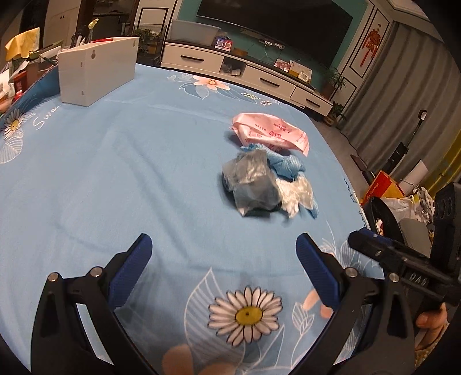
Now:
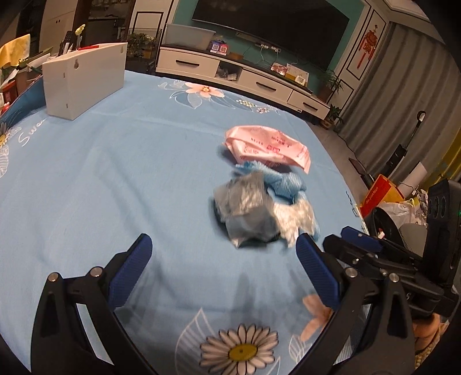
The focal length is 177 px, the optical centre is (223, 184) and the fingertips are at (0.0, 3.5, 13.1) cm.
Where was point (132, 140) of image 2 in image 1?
[146, 123]
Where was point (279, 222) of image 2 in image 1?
[281, 193]
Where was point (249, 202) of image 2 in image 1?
[254, 172]
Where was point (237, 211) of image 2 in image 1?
[244, 180]
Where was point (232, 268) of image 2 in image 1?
[239, 235]
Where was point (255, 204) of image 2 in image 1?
[259, 174]
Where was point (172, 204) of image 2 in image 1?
[185, 176]
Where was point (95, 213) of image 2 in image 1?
[114, 184]
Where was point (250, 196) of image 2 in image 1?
[255, 167]
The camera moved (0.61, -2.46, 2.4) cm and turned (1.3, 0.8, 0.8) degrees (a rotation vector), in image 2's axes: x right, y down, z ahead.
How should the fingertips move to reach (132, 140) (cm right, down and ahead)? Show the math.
Same point in image 1: (146, 123)
Lens distortion: too large to triangulate
Estimated depth ≈ 22.9 cm
Right of the camera ≈ -13.3 cm
Down from the camera ≈ -6.6 cm
Offset = (right, down, depth) − fingertips = (-13.3, -6.6, 22.9) − (0.0, 3.5, 13.1) = (-13.3, -10.1, 9.8) cm
Between the fingers? no
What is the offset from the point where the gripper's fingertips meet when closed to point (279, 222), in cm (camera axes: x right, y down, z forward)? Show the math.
Same point in image 1: (281, 193)
Lens distortion: small
With the camera's turn undone = (281, 193) rotated by (-1.3, -0.8, -0.8) degrees = (278, 196)
Disparity in y = 196 − 222 = -26 px
Pixels from centre = 196 − 184 = 12 px
Depth = (focal length × move down − pixels from centre × move ahead) / disparity = (177 × (-2.46) − 12 × 2.4) / (-26) = (-435.42 − 28.8) / (-26) = -464.22 / (-26) = 17.9 cm
Right of the camera ≈ 6.0 cm
Down from the camera ≈ 4.0 cm
Offset = (right, down, depth) − fingertips = (6.0, 4.0, 17.9) − (0.0, 3.5, 13.1) = (6.0, 0.5, 4.8) cm
Between the fingers? no
